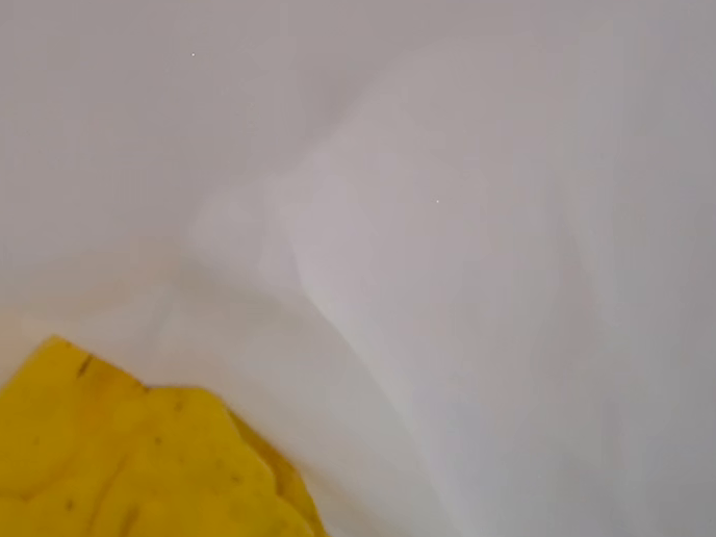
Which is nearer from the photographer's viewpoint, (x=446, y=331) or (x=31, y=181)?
(x=31, y=181)

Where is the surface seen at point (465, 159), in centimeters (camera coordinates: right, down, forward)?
(2.6, -2.8, 21.2)

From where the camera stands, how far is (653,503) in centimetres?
22.3

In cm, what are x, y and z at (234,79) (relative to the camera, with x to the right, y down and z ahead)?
(-3.2, -4.6, 18.3)

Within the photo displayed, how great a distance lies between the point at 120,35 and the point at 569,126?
128mm

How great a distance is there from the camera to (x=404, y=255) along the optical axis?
0.199 meters

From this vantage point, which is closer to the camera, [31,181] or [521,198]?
[31,181]

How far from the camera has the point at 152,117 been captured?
6.85 inches

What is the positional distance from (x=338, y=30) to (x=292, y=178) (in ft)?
0.138

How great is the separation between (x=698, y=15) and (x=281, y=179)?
0.461 ft

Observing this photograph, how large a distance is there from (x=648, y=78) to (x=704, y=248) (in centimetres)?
4.7

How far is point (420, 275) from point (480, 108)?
49 mm

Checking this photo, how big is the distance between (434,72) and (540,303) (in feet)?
0.212

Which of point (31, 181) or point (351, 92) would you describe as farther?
point (351, 92)

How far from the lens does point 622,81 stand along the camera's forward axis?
0.775ft

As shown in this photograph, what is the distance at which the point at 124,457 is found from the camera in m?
0.079

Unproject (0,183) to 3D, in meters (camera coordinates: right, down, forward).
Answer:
(-0.088, -0.020, 0.159)

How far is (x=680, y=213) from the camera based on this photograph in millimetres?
239

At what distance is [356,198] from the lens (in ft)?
0.642

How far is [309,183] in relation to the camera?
19.0cm

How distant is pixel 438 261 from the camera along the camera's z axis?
20.3 cm
